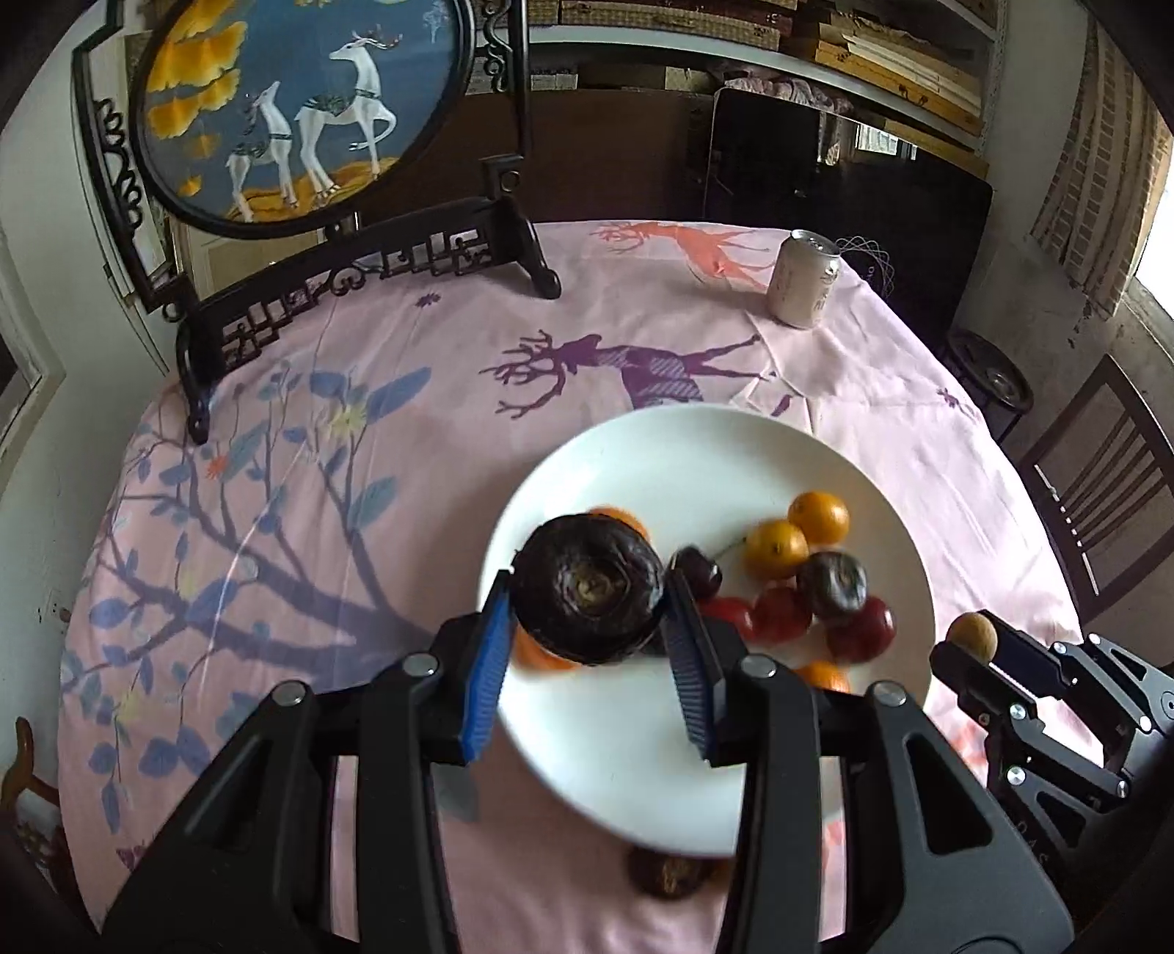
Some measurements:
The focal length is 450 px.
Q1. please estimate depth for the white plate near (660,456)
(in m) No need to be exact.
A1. Roughly 0.28 meters

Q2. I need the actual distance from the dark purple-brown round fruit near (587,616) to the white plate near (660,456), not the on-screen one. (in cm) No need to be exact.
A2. Roughly 18 centimeters

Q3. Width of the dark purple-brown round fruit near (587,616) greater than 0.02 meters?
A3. Yes

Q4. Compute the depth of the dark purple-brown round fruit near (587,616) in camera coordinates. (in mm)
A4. Roughly 104 millimeters

